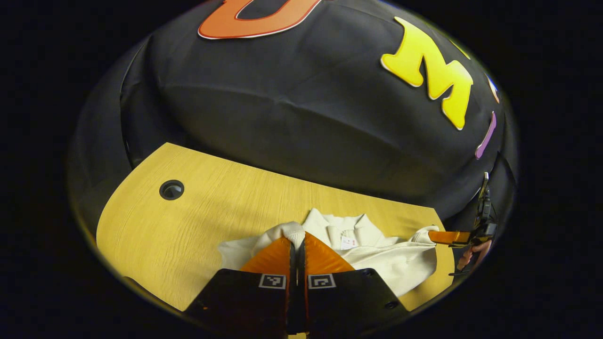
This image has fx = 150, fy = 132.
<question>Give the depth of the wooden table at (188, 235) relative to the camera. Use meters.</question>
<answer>~0.203 m</answer>
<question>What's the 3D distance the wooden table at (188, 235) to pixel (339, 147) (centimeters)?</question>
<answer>~37.5 cm</answer>
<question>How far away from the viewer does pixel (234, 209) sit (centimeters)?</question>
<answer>~29.5 cm</answer>
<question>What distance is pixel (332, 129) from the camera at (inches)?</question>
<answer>~11.3 in</answer>
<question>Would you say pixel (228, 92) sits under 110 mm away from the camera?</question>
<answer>no</answer>
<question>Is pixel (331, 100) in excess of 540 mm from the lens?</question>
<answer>no</answer>
